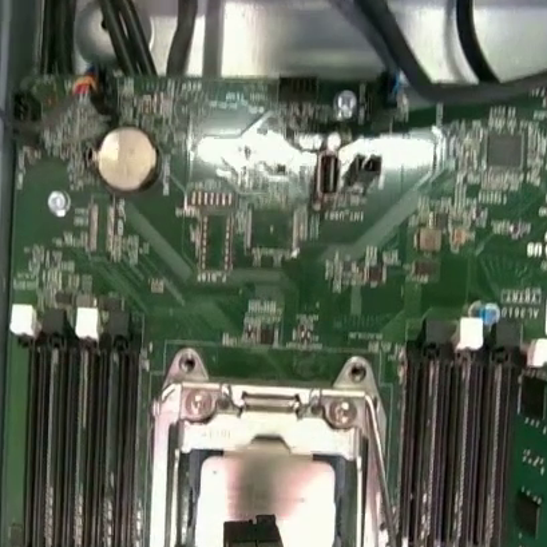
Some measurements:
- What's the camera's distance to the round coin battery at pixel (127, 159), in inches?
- 6.8in
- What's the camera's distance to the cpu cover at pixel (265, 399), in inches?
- 6.7in
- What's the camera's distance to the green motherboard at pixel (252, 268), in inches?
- 6.9in
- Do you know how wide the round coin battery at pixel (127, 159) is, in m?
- 0.022m
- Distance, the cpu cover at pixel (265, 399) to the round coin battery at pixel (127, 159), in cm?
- 8.9cm
